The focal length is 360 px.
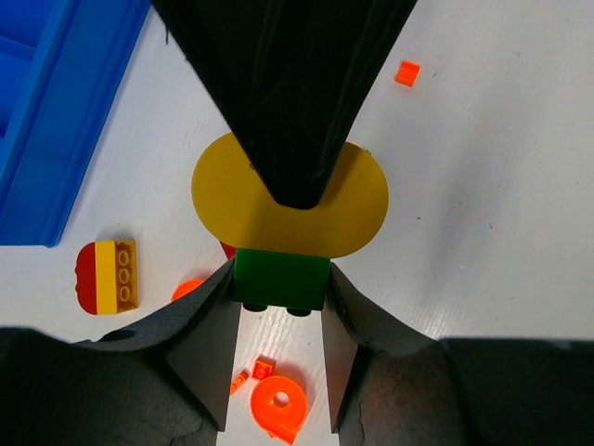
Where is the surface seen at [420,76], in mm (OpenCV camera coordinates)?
(108, -128, 312)

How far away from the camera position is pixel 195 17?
0.070 metres

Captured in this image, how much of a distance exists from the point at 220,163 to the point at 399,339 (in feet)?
0.239

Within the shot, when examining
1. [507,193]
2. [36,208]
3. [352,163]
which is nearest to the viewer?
[352,163]

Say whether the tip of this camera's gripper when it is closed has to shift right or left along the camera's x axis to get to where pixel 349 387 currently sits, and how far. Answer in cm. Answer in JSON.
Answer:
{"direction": "right", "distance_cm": 1.7}

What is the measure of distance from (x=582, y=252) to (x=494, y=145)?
10.8 centimetres

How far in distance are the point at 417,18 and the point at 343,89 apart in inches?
11.59

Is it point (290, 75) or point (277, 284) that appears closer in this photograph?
point (290, 75)

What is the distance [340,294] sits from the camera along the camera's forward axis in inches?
4.18

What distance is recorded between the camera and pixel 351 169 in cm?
11.5

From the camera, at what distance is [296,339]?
31.6 centimetres

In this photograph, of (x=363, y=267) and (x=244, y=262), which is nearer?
(x=244, y=262)

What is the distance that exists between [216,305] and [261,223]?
3.1 cm

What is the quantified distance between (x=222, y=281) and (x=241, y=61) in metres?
0.068

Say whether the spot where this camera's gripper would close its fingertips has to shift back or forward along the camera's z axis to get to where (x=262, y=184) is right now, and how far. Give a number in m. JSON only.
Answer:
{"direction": "back", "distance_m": 0.032}

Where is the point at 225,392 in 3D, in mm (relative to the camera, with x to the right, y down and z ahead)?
(-22, 54, 116)

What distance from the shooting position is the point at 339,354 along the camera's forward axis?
8.8cm

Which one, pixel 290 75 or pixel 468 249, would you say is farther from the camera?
pixel 468 249

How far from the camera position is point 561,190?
28.9cm

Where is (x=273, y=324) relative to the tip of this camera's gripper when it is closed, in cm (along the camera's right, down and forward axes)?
(-1.4, 7.0, 17.1)

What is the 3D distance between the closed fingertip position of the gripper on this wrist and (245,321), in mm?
192

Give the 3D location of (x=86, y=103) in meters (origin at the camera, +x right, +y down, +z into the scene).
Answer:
(-0.191, -0.111, 0.329)

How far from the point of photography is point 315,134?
8.9 centimetres

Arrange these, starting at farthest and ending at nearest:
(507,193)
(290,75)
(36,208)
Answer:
(36,208)
(507,193)
(290,75)

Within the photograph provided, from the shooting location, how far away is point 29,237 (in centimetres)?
32.6

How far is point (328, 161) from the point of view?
0.094 m

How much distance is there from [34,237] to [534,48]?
46.8cm
